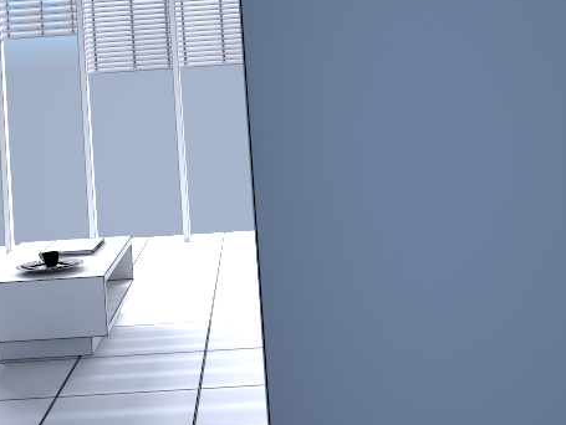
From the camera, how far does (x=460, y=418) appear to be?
2438 mm

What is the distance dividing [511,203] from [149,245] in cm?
639

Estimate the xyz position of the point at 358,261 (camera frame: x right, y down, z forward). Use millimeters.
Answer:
(158, 98, 2389)

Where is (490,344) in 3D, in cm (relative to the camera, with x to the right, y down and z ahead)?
(43, 27, 242)

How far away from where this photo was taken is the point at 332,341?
241 cm

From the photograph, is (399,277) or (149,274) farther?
(149,274)

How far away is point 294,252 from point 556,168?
0.58 meters

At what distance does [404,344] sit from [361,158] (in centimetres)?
40

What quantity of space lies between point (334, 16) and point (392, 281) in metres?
0.57

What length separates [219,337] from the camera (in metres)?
5.65

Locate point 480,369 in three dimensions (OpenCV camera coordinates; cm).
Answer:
(41, 32, 243)

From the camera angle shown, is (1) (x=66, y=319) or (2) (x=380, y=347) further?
(1) (x=66, y=319)

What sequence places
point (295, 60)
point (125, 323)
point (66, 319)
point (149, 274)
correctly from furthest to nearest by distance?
point (149, 274), point (125, 323), point (66, 319), point (295, 60)

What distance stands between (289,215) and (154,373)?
2.86m

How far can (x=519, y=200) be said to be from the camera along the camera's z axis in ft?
7.81

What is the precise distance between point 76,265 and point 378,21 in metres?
3.44

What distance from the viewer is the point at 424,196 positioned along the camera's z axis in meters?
2.37

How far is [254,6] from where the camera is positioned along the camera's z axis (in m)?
2.31

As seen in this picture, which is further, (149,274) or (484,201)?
(149,274)

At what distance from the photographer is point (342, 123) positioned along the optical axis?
2348 mm

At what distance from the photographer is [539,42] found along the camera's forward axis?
234 cm

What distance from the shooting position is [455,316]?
94.9 inches

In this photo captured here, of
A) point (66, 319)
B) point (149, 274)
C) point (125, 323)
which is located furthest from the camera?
point (149, 274)
